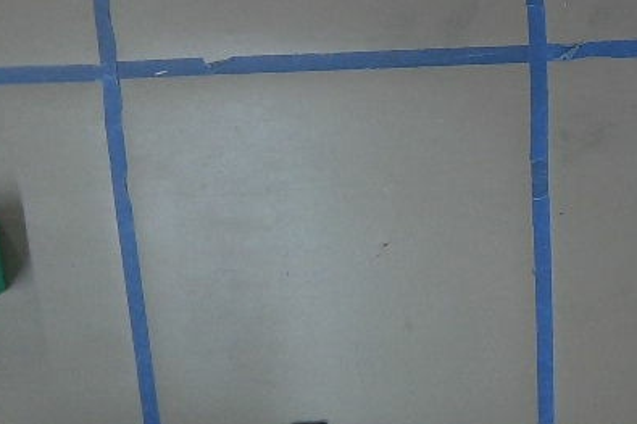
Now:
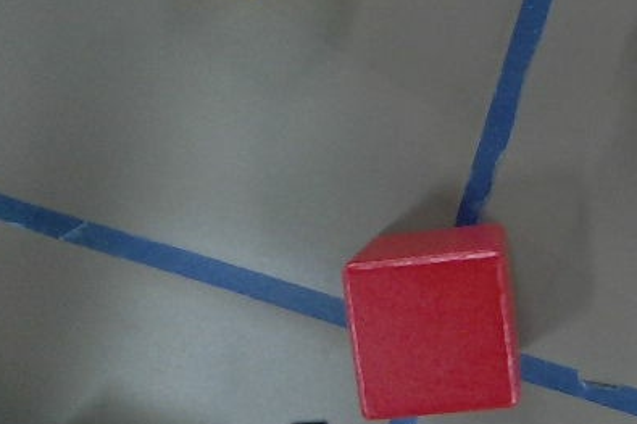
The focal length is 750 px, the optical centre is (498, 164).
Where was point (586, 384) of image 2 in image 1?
[211, 63]
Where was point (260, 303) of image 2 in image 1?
[1, 85]
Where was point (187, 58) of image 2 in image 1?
out of view
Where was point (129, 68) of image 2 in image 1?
out of view
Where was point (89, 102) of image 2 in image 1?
out of view
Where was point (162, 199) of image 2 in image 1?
out of view
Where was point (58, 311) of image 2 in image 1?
out of view
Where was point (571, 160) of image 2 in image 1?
out of view
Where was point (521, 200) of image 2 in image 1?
out of view
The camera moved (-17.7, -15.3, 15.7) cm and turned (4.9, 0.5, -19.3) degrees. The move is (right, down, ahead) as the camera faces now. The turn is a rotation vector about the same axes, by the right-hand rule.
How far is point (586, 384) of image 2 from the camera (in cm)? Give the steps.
Match in image 1: (211, 63)
Lens distortion: small
Without the rotation = (211, 63) rotated by (-4.9, -0.5, 19.3) degrees = (246, 37)
Disparity in y = 37 - 384 = -347 px
Pixels from centre = 37 - 164 = -127 px
Depth = (focal length * move down - pixels from centre * move ahead) / disparity = (750 * (-15.3) - (-127) * 15.7) / (-347) = (-11475 - (-1993.9)) / (-347) = -9481.1 / (-347) = 27.3 cm
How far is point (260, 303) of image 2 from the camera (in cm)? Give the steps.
Match in image 1: (1, 85)
Lens distortion: small
Without the rotation = (1, 85) rotated by (-4.9, -0.5, 19.3) degrees = (42, -11)
Disparity in y = -11 - 303 = -314 px
Pixels from centre = -11 - 164 = -175 px
Depth = (focal length * move down - pixels from centre * move ahead) / disparity = (750 * (-15.3) - (-175) * 15.7) / (-314) = (-11475 - (-2747.5)) / (-314) = -8727.5 / (-314) = 27.8 cm
